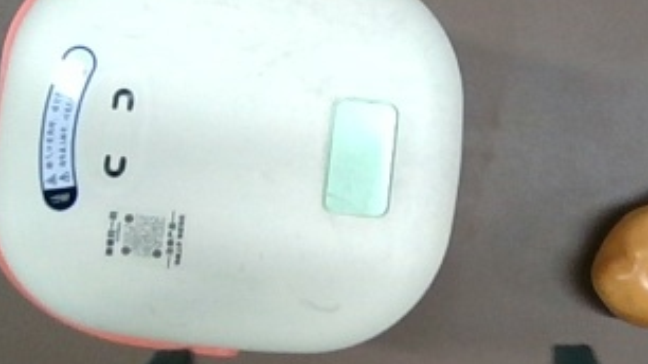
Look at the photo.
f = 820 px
(1) How long do you think the small pale green button is in centimetres?
Solution: 4.4
(2) What's the distance to the small pale green button from the camera position in centimetres?
Solution: 31.9
(3) Planning a pinch grasp on the small pale green button: how wide is it in centimetres?
Solution: 2.5
